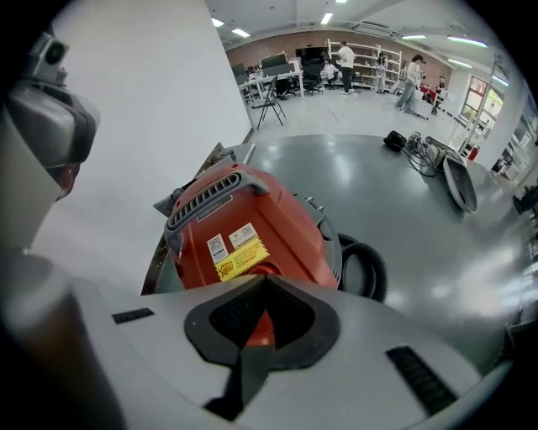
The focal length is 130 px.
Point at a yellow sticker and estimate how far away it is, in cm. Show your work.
Pixel: (249, 254)
Opposite edges: (234, 251), (247, 270)
Apparent size = sqrt((247 - 234)**2 + (270 - 251)**2) = 23 px
Actual size ~ 2.6 cm
Depth = focal length * actual size / apparent size = 130 * 2.6 / 23 = 14.7 cm
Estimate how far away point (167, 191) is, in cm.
71.5
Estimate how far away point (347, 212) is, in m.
0.575
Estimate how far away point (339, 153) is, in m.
0.806
